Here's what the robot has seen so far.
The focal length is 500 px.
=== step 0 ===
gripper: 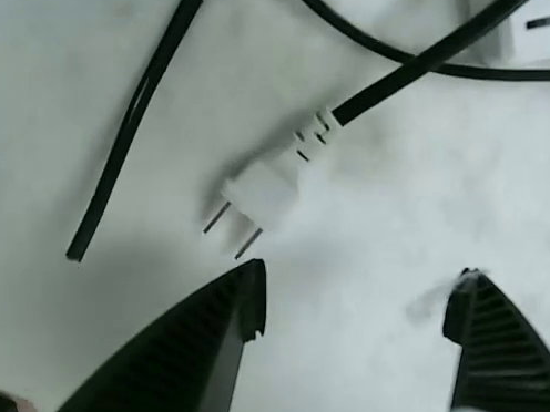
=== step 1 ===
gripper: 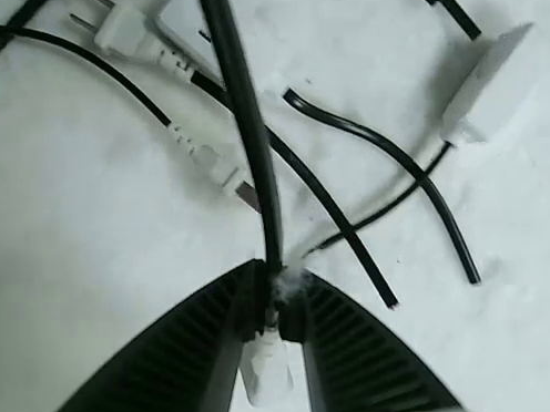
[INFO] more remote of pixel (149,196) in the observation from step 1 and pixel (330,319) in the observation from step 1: Pixel (149,196) in the observation from step 1
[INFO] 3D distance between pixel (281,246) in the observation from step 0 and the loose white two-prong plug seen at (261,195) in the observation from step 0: 0.018 m
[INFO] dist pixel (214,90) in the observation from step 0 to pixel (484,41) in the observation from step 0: 0.076 m
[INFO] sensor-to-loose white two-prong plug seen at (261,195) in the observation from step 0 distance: 0.155 m
